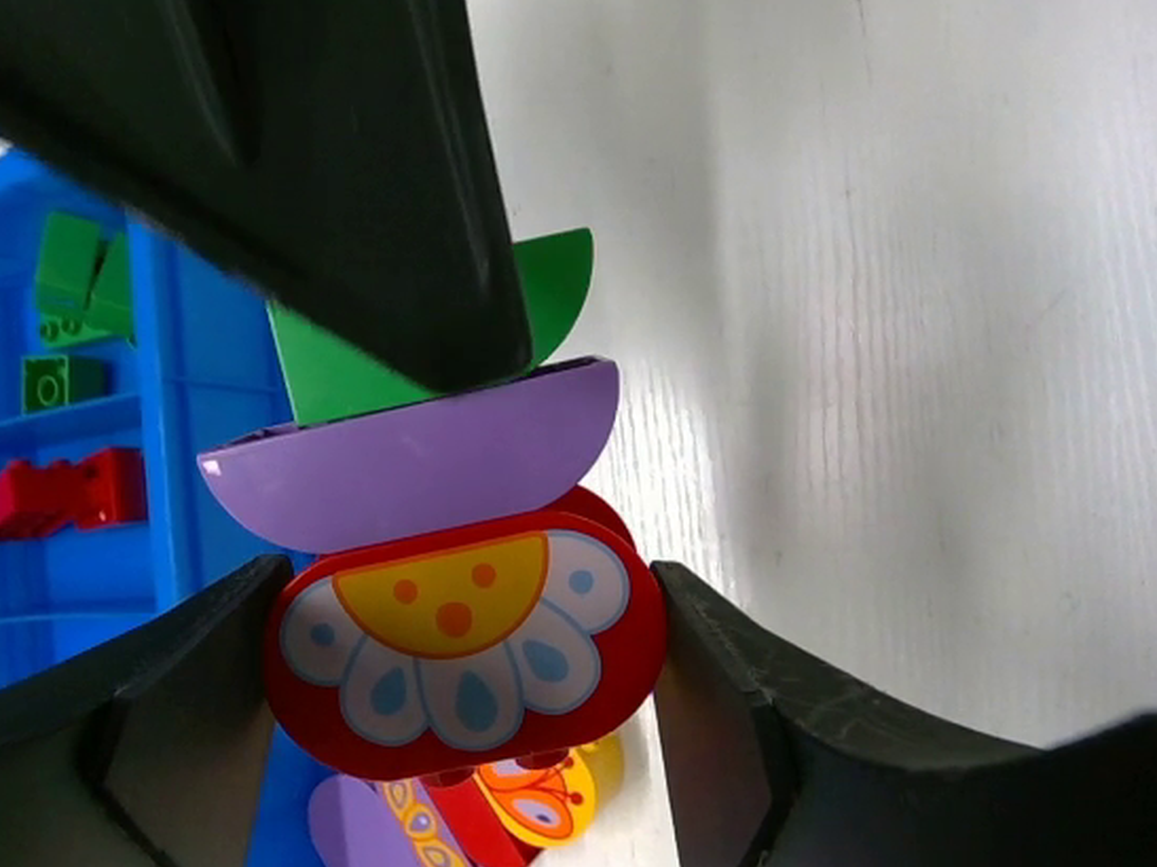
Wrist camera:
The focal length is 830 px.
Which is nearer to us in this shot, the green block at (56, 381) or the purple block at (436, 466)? The purple block, I think.
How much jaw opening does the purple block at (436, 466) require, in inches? roughly 0.7 inches
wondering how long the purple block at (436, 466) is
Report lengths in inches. Roughly 2.3 inches at its longest.
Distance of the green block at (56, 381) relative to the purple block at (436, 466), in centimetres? I'd say 32.8 centimetres.
